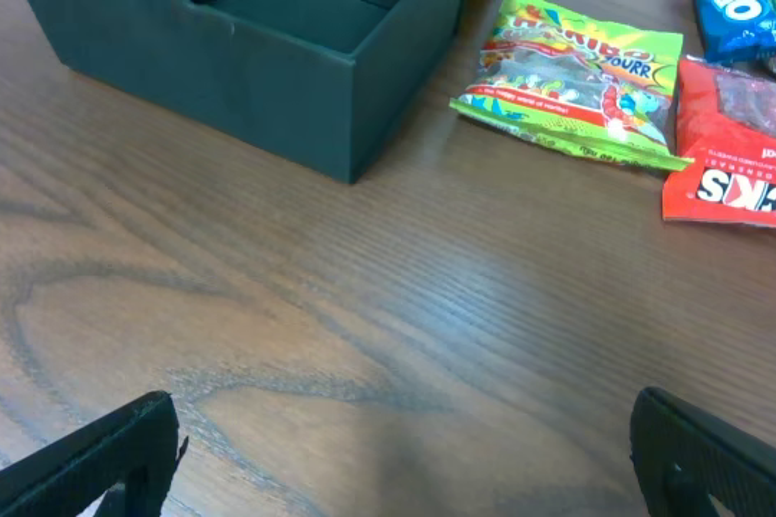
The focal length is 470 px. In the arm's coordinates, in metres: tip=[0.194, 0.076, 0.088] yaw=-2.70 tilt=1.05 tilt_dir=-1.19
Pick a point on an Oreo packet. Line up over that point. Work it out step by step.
Oreo packet: pixel (747, 33)
Where the gripper would land: (369, 501)
Offset right in the picture ≈ 0.270 m
Offset up in the picture ≈ 0.316 m
Picture right, in the arm's axes = (cos(yaw), sin(yaw)) = (cos(-2.70), sin(-2.70)) = (-0.904, -0.427)
Picture up, in the arm's axes = (-sin(yaw), cos(yaw)) = (0.427, -0.904)
Move = offset right · picture right + offset up · picture up = 0.270 · (-0.904, -0.427) + 0.316 · (0.427, -0.904) = (-0.109, -0.401) m
New position = tip + move = (0.194, 0.076) + (-0.109, -0.401) = (0.085, -0.325) m
Length of the move = √((-0.109)² + (-0.401)²) = 0.416 m
Lined up already (within 0.02 m)? 0.416 ≥ 0.02, so no
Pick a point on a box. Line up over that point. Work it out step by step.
Box: pixel (296, 72)
Where the gripper would land: (369, 501)
Offset right in the picture ≈ -0.044 m
Offset up in the picture ≈ 0.162 m
Picture right, in the arm's axes = (cos(yaw), sin(yaw)) = (cos(-2.70), sin(-2.70)) = (-0.904, -0.427)
Picture up, in the arm's axes = (-sin(yaw), cos(yaw)) = (0.427, -0.904)
Move = offset right · picture right + offset up · picture up = -0.044 · (-0.904, -0.427) + 0.162 · (0.427, -0.904) = (0.109, -0.128) m
New position = tip + move = (0.194, 0.076) + (0.109, -0.128) = (0.303, -0.052) m
Length of the move = √(0.109² + (-0.128)²) = 0.168 m
Lined up already (within 0.02 m)? 0.168 ≥ 0.02, so no
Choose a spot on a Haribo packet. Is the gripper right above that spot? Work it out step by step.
Haribo packet: pixel (571, 88)
Where the gripper would land: (369, 501)
Offset right in the picture ≈ 0.114 m
Offset up in the picture ≈ 0.229 m
Picture right, in the arm's axes = (cos(yaw), sin(yaw)) = (cos(-2.70), sin(-2.70)) = (-0.904, -0.427)
Picture up, in the arm's axes = (-sin(yaw), cos(yaw)) = (0.427, -0.904)
Move = offset right · picture right + offset up · picture up = 0.114 · (-0.904, -0.427) + 0.229 · (0.427, -0.904) = (-0.005, -0.256) m
New position = tip + move = (0.194, 0.076) + (-0.005, -0.256) = (0.189, -0.180) m
Length of the move = √((-0.005)² + (-0.256)²) = 0.256 m
Lined up (within 0.02 m)? 0.256 ≥ 0.02, so no
